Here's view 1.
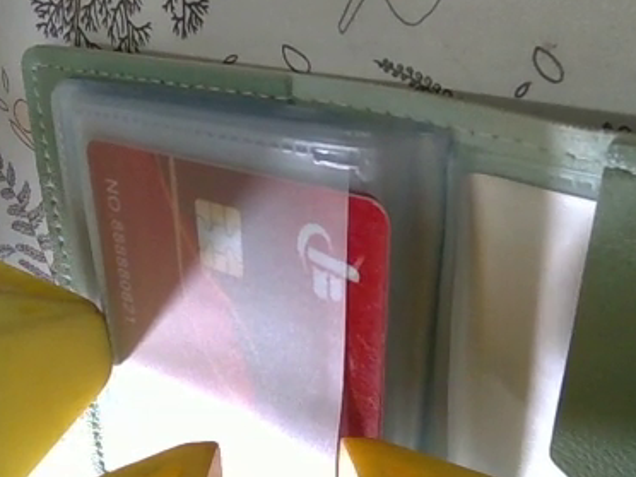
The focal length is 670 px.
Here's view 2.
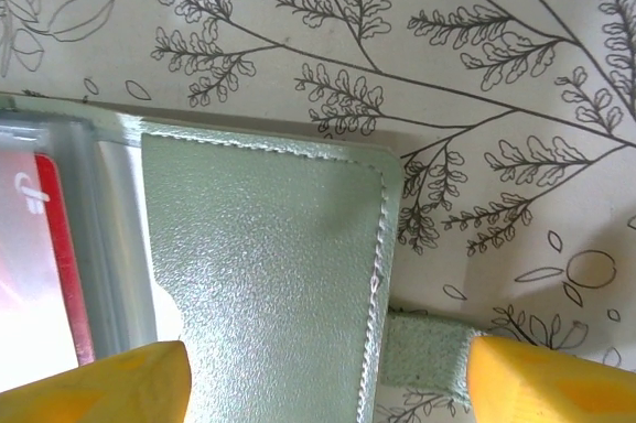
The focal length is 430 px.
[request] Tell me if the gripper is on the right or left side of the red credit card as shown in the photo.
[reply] Right
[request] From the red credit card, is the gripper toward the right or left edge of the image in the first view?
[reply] Right
